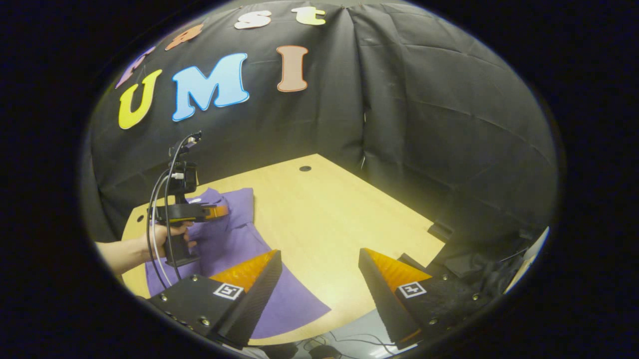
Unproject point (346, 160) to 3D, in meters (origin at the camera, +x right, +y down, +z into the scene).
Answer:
(0.146, -0.147, 0.870)

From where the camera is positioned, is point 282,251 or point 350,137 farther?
point 350,137

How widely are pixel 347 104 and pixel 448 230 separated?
2.393 ft

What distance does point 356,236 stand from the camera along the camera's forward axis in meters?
0.359

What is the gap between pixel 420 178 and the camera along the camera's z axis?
63.6 cm

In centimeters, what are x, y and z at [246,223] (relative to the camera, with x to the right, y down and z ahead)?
(-19.1, 11.5, 37.4)

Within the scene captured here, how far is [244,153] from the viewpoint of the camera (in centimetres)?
65.4

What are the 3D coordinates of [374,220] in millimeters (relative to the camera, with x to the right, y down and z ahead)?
(144, 110, 403)

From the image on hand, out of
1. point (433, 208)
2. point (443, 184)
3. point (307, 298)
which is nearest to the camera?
point (307, 298)

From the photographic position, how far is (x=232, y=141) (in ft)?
1.952

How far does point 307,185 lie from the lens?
1.888 feet

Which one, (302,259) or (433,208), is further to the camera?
(433,208)

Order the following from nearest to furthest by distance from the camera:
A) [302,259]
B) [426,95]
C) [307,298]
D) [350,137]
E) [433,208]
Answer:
[307,298] < [302,259] < [426,95] < [433,208] < [350,137]

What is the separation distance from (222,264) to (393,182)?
2.634 feet

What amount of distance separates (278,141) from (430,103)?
0.702 metres

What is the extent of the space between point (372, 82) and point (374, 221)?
0.701m

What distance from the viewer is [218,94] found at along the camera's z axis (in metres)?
0.449

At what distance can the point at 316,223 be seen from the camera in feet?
1.328

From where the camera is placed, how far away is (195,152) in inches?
20.48

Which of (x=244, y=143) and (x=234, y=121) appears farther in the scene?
(x=244, y=143)

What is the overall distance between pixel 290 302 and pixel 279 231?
207mm

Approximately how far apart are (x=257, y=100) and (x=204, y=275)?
0.709m

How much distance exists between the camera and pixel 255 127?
61.8 centimetres
